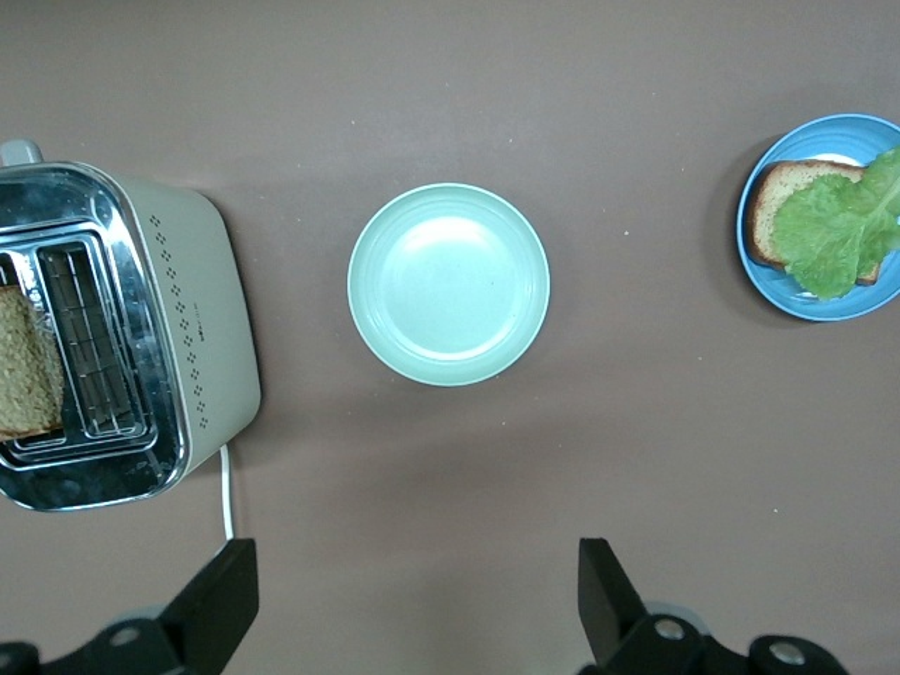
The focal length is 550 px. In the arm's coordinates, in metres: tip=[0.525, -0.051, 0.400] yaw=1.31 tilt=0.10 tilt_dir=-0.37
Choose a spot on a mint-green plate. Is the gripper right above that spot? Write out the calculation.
Mint-green plate: pixel (449, 286)
Spot straight below the gripper: (448, 330)
Error right in the picture ≈ 0.001 m
Error up in the picture ≈ 0.046 m
Picture right, in the arm's axes = (cos(yaw), sin(yaw)) = (cos(1.31), sin(1.31)) = (0.258, 0.966)
Picture up, in the arm's axes = (-sin(yaw), cos(yaw)) = (-0.966, 0.258)
Move = error right · picture right + error up · picture up = 0.001 · (0.258, 0.966) + 0.046 · (-0.966, 0.258) = (-0.044, 0.013) m
Goal = tip + move = (0.525, -0.051) + (-0.044, 0.013) = (0.481, -0.038) m
Distance to move = √((-0.044)² + 0.013²) = 0.046 m
Lined up (within 0.02 m)? 0.046 ≥ 0.02, so no
